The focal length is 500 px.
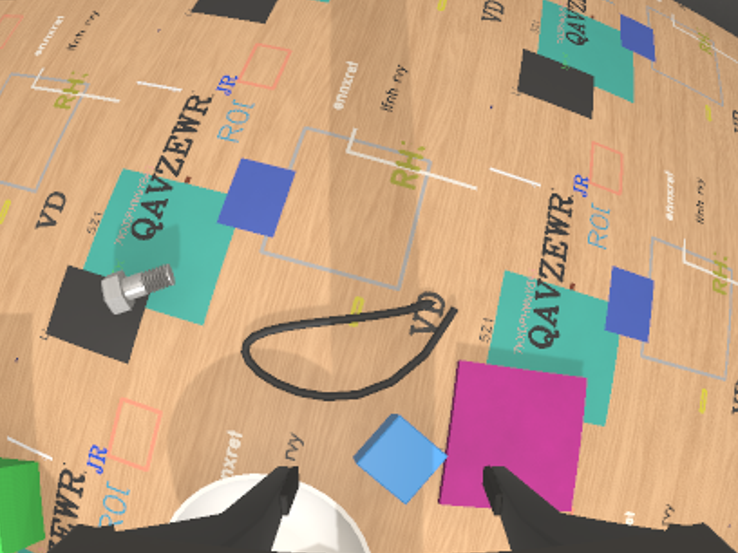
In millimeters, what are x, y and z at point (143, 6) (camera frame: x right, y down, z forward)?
(-210, -251, 388)

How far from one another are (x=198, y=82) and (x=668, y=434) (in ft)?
1.544

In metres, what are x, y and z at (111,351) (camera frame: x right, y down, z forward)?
(-0.179, 0.050, 0.314)

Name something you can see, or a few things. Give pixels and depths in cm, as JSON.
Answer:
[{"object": "block", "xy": [398, 458], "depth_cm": 27.8}, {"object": "tile", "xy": [512, 432], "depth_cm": 31.8}, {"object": "bolt", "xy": [134, 286], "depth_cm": 30.7}]

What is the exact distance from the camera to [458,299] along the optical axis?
0.345 meters

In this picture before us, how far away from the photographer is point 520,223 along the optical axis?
36.5cm

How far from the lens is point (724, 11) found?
1.449ft

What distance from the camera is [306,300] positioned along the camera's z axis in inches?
13.21

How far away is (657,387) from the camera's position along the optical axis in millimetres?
343

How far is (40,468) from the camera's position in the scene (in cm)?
28.7

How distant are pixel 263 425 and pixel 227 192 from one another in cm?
16.5

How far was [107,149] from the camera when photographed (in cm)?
35.0

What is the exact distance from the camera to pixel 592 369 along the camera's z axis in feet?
1.121
